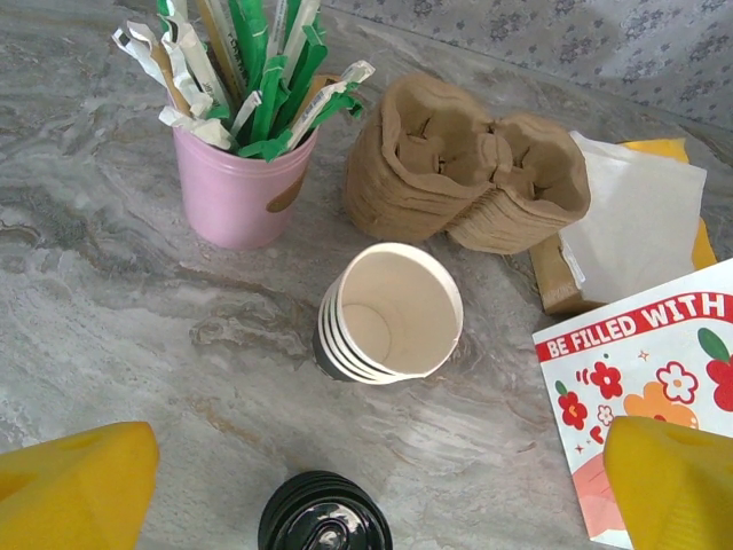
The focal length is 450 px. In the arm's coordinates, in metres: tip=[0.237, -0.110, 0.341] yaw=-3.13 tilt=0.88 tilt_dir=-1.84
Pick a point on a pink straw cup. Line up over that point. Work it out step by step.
Pink straw cup: at (235, 183)
Spot straight below the gripper: (255, 455)
Error right in the picture ≈ -0.042 m
Error up in the picture ≈ 0.180 m
Picture right, in the arm's axes = (cos(yaw), sin(yaw)) = (cos(-3.13), sin(-3.13)) = (-1.000, -0.012)
Picture up, in the arm's axes = (-sin(yaw), cos(yaw)) = (0.012, -1.000)
Move = error right × picture right + error up × picture up = -0.042 × (-1.000, -0.012) + 0.180 × (0.012, -1.000) = (0.044, -0.179) m
New position = tip + move = (0.237, -0.110) + (0.044, -0.179) = (0.281, -0.289) m
Distance to move = √(0.044² + (-0.179)²) = 0.184 m
Lined up before moving (within 0.02 m)? 0.184 ≥ 0.02, so no
